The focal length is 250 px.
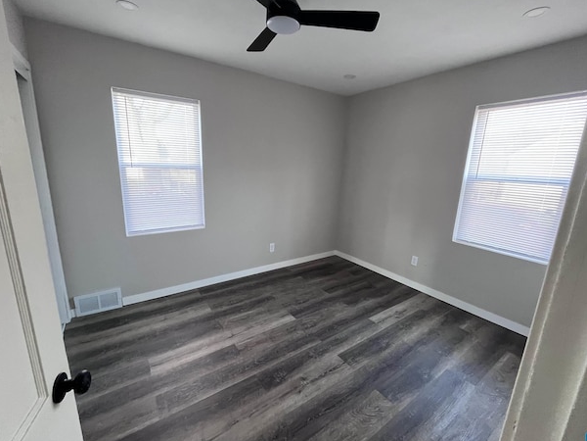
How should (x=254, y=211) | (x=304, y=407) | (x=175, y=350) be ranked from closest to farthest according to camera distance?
(x=304, y=407)
(x=175, y=350)
(x=254, y=211)

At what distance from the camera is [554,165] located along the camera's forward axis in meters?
2.20

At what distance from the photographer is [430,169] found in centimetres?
304

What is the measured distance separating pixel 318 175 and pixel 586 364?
3783 millimetres

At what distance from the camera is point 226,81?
2918 millimetres

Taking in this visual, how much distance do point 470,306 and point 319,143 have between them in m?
2.87

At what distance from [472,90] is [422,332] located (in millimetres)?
2509

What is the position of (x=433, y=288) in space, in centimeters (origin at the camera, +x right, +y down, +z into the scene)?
(174, 85, 309)

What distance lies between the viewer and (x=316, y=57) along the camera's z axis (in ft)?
8.53

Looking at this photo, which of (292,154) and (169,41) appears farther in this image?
(292,154)

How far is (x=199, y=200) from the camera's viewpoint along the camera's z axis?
9.85 ft

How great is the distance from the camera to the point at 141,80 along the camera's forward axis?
2466 millimetres

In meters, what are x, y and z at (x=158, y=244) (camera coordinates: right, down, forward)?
(-1.52, 0.27, 2.80)

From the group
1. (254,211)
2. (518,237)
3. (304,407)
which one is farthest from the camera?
(254,211)

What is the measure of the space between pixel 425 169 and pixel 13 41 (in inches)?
150

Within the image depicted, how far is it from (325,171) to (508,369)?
3105 mm

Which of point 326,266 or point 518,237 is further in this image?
point 326,266

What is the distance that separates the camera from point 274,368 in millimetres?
1915

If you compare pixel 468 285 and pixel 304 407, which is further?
pixel 468 285

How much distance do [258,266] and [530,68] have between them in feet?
11.7

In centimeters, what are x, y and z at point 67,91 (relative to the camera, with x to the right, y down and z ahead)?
(-195, -110, 218)

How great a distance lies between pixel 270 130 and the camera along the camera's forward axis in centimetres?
336

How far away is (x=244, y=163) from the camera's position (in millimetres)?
3200
